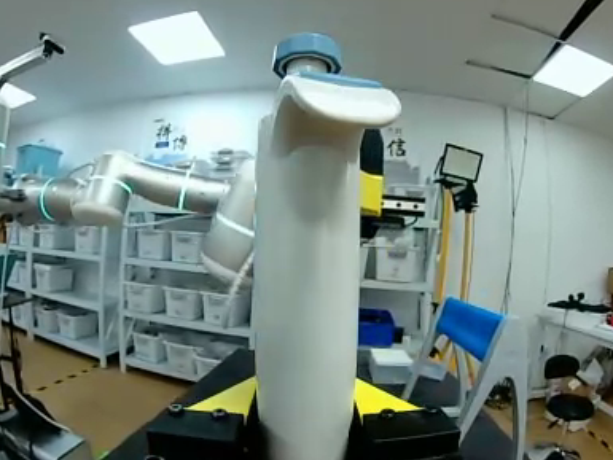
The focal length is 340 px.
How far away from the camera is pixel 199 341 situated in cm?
249.4

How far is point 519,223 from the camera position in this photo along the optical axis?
2563 mm

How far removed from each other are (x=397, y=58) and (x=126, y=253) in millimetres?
2640

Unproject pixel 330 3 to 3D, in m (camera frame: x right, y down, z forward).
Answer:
(0.148, -1.435, 1.773)

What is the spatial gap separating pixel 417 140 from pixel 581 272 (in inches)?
81.65

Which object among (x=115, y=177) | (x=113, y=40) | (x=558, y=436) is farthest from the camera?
(x=113, y=40)

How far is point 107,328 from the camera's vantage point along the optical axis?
100.42 inches

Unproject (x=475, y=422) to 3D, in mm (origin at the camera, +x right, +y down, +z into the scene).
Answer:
(360, 399, 558)

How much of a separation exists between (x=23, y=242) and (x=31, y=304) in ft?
2.208

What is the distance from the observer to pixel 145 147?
9.996 feet

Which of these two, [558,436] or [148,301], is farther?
[148,301]

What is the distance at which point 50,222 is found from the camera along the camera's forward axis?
0.758 m

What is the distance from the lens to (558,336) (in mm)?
2398

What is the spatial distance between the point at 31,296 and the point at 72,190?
9.725ft

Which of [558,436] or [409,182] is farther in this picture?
[409,182]

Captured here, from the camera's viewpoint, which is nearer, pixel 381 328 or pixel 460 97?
pixel 381 328

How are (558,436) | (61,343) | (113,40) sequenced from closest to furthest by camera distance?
1. (558,436)
2. (113,40)
3. (61,343)

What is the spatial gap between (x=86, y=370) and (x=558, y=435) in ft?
11.906

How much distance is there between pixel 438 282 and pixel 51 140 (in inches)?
178.64

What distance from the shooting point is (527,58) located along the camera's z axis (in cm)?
185.5

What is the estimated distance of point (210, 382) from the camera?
2.444 ft

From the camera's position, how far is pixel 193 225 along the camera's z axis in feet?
9.276

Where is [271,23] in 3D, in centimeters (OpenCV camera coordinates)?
(-24.0, -145.0, 201.9)
